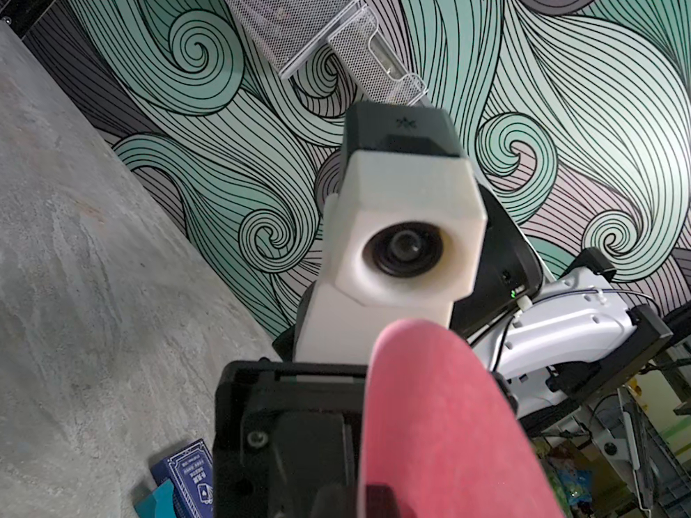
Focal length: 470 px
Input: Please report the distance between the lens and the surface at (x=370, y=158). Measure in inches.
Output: 4.7in
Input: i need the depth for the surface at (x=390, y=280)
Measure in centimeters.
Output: 14.1cm
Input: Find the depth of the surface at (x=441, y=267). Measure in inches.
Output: 5.4in
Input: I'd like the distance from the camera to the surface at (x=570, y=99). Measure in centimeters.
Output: 71.2cm
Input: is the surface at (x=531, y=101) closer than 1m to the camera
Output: Yes
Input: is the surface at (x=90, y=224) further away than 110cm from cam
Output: No
